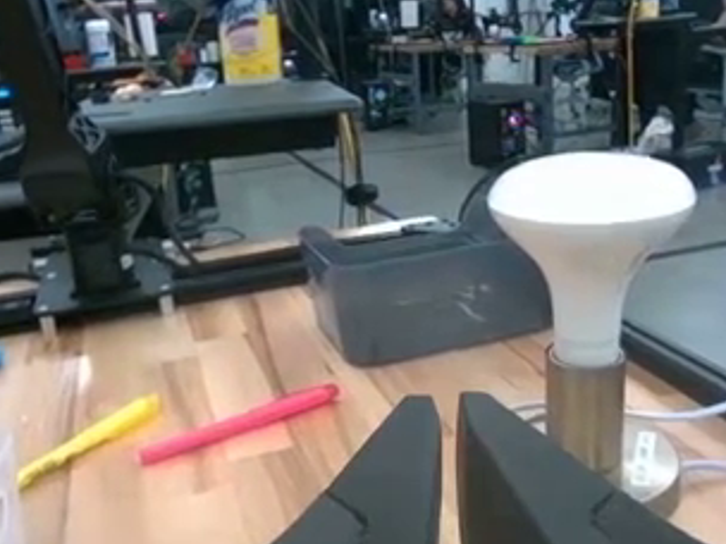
What is the distance between the camera and the spot at pixel x=514, y=99? (Unit: cm) Answer: 510.8
Please tell me the depth of the spot at pixel x=459, y=299 as seen from the camera. (Unit: cm) Answer: 58.2
Determine whether the spot at pixel x=259, y=287 or the spot at pixel x=254, y=409 is closer to the camera. Answer: spot at pixel x=254, y=409
please estimate depth for the spot at pixel x=240, y=399
(Unit: cm) Answer: 54.8
Which of these is closer to the viewer: the spot at pixel x=667, y=282 or the spot at pixel x=505, y=125? Answer: spot at pixel x=667, y=282
Report the point-to-point distance between the spot at pixel x=667, y=282 and the spot at pixel x=505, y=125. (Unit: cm) Answer: 226.6
